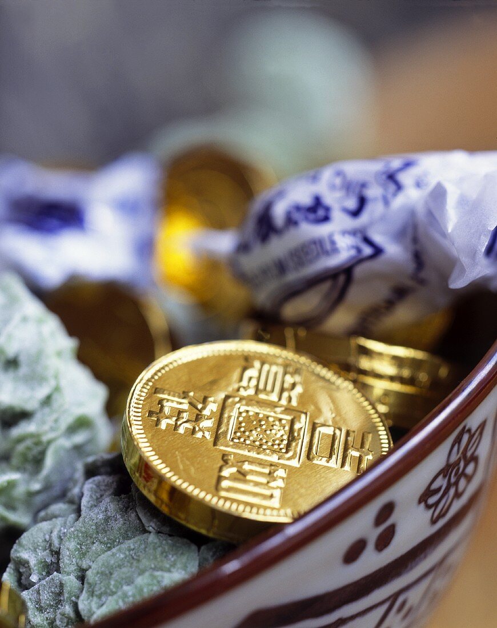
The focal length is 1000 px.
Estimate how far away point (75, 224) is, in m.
0.184
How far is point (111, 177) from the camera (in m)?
0.203
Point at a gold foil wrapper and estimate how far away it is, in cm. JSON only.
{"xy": [199, 210], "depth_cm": 19.8}
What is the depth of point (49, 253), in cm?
17.2
